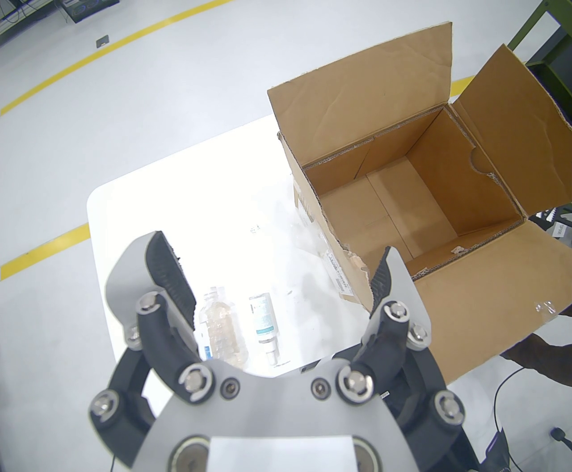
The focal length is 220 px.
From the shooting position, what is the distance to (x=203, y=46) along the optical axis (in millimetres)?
1302

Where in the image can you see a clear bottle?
(221, 325)

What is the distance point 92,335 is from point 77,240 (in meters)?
0.563

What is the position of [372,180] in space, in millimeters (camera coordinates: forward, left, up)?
(500, -222, 136)

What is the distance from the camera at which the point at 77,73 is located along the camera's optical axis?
130.7 cm

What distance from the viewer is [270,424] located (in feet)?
0.180

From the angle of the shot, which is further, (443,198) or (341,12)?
(341,12)

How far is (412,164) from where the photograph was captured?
19.50 inches

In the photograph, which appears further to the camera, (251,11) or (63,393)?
(251,11)

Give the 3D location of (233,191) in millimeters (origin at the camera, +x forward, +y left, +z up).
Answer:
(531, 112, 115)

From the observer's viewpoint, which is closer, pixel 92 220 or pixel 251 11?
pixel 92 220

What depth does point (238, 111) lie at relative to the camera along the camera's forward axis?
1.207 metres

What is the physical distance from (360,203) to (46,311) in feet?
5.697

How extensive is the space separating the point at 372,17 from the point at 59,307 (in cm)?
267.3

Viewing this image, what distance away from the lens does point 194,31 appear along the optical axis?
4.356 feet

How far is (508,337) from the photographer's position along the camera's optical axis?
22.8cm

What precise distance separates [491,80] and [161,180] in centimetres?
69.3

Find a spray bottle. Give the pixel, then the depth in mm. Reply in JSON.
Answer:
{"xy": [264, 320], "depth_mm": 432}

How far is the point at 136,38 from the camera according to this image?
4.373 ft
